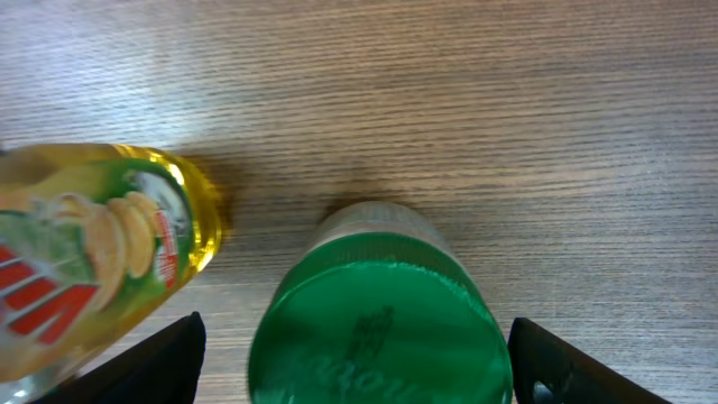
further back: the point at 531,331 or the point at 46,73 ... The point at 46,73
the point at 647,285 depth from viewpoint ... 16.6 cm
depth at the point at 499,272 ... 16.9 cm
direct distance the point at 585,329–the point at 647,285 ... 3.4 cm
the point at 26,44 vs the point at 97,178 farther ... The point at 26,44
